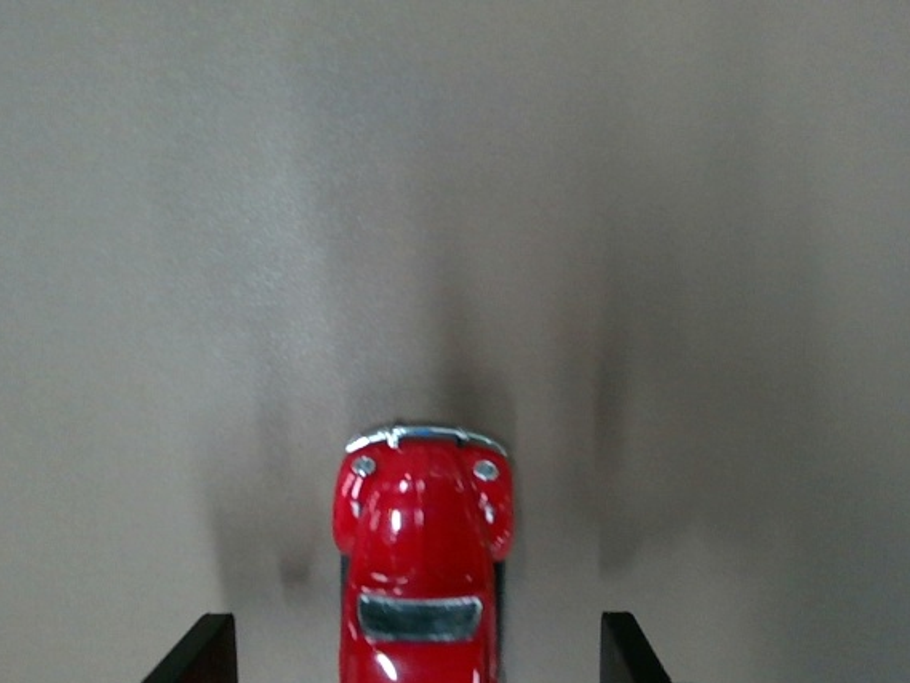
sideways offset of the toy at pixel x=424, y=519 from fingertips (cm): right: 0.2
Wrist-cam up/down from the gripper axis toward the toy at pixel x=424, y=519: up
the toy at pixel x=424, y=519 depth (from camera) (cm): 14.4
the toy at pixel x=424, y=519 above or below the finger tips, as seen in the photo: above
